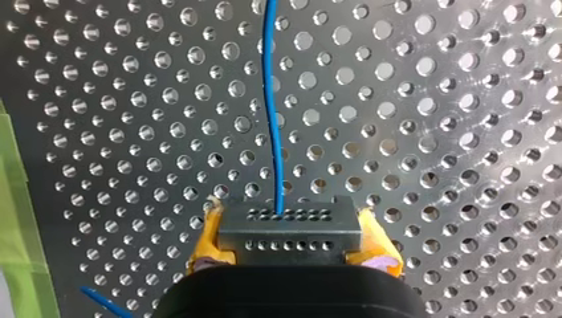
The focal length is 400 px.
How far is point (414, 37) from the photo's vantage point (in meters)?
0.199

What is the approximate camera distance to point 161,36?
22.1 cm

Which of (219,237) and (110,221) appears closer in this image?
(219,237)

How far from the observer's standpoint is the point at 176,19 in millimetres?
217

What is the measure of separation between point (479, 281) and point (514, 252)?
26 mm

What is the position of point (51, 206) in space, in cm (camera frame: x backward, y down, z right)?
(-27.0, 2.4, -15.6)

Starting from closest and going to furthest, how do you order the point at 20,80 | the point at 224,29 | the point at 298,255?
the point at 298,255, the point at 224,29, the point at 20,80

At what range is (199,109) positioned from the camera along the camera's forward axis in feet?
0.754

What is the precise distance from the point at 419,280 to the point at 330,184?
0.256 feet

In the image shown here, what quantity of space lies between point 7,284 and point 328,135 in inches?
10.51

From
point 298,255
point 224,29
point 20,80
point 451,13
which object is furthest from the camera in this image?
point 20,80

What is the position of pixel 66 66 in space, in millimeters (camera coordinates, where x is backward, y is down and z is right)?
(-237, -61, -128)

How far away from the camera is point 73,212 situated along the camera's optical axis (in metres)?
0.268

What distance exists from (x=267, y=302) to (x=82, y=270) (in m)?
0.252

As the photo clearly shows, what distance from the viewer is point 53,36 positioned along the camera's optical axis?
0.763 ft

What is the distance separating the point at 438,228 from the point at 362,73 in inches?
3.81

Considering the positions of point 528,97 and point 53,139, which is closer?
point 528,97

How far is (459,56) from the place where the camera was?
0.649 feet

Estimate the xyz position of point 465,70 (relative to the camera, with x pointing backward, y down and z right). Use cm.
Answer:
(-19.9, -4.9, 9.1)

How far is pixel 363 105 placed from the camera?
213mm

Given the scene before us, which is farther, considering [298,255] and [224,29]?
[224,29]

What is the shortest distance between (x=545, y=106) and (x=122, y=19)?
0.741 ft

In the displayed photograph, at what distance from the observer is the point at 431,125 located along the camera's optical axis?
0.688 feet
